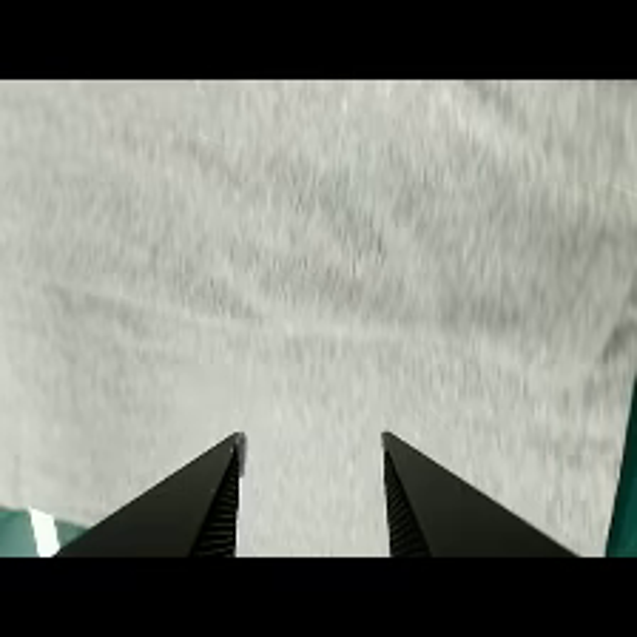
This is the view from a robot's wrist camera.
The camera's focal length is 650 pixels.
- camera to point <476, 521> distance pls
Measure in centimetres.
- Roughly 11.3 centimetres.
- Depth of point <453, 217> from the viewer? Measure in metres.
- Its depth is about 0.241 metres.
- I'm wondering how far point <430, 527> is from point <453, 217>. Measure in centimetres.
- ~15.2 centimetres
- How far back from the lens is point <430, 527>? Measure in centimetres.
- The camera is 11.9 centimetres from point <430, 527>.
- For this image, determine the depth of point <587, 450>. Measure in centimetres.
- Point <587, 450> sits about 25.3 centimetres away.
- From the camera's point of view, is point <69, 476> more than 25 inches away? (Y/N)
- N
